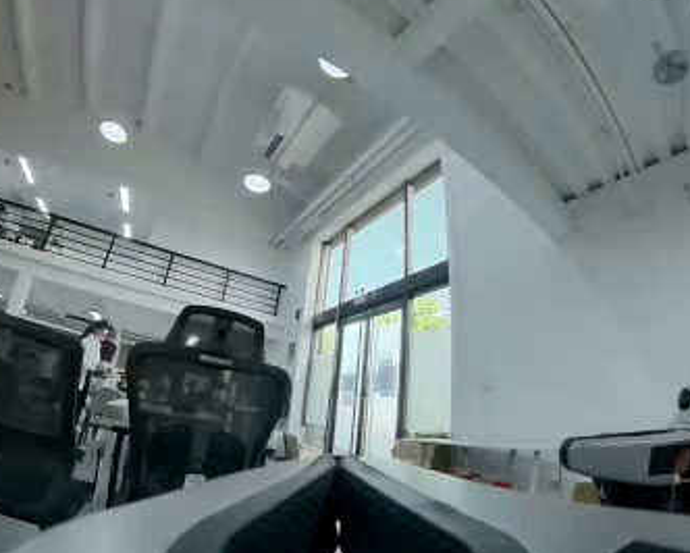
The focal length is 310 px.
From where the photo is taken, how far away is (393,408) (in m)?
3.714

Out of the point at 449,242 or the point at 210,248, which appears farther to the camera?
the point at 210,248

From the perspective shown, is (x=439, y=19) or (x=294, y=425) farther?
(x=294, y=425)

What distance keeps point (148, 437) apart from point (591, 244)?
2.941 meters

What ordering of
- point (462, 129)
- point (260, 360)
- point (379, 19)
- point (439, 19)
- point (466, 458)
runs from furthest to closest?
point (466, 458) > point (462, 129) > point (379, 19) > point (439, 19) > point (260, 360)

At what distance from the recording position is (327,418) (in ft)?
14.895

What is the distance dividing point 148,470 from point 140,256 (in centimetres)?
531.8

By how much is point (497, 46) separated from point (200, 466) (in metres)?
2.252

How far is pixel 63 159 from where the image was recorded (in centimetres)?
418.4

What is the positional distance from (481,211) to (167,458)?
3269 mm

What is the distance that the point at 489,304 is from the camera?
2.726m

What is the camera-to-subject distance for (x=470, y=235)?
3.136m

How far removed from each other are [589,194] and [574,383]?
59.50 inches

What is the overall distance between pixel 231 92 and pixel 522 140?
162.55 inches

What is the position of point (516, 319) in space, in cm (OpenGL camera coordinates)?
(145.8, -34.5, -246.8)

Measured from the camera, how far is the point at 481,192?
3162mm

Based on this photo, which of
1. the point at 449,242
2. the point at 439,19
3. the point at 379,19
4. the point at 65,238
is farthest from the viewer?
the point at 65,238

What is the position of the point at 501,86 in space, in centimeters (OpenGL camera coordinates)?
(89.6, 109.9, -156.8)

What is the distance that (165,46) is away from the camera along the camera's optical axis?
11.406 ft

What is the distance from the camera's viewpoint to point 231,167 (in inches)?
219.16

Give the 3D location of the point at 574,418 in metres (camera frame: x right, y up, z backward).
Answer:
(1.657, -0.988, -1.830)

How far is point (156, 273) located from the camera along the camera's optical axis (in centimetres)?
510.5

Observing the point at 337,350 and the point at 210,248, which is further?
the point at 210,248
